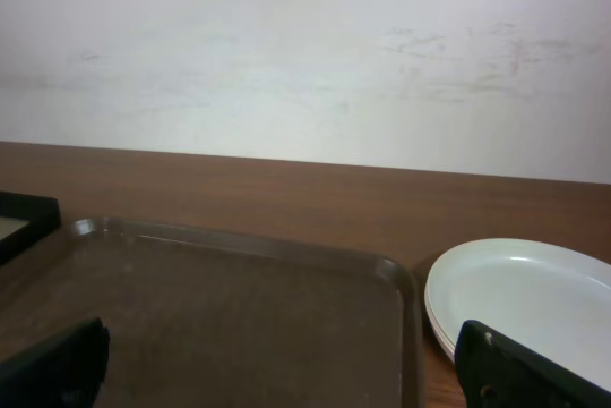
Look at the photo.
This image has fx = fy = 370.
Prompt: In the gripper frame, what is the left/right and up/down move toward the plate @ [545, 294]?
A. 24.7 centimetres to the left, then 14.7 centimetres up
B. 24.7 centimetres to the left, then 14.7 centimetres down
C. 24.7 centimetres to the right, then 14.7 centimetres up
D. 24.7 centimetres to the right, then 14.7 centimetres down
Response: D. 24.7 centimetres to the right, then 14.7 centimetres down

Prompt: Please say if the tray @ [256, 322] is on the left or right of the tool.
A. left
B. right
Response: A. left

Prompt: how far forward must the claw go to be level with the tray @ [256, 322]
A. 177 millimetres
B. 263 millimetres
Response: A. 177 millimetres

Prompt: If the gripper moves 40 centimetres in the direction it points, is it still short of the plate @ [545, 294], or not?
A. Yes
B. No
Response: B. No

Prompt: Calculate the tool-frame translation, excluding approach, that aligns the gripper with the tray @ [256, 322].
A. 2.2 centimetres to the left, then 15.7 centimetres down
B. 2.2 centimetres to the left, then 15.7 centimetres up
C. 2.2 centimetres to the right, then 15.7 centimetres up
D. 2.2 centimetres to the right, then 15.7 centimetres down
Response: A. 2.2 centimetres to the left, then 15.7 centimetres down

